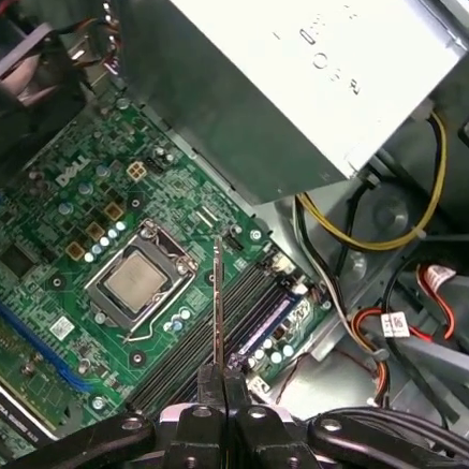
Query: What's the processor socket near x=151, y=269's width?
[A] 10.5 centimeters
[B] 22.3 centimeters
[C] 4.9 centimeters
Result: [C]
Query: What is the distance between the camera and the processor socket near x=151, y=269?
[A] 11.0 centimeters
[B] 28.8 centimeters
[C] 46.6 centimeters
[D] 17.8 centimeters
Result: [B]
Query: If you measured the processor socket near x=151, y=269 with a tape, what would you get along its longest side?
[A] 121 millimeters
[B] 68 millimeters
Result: [B]
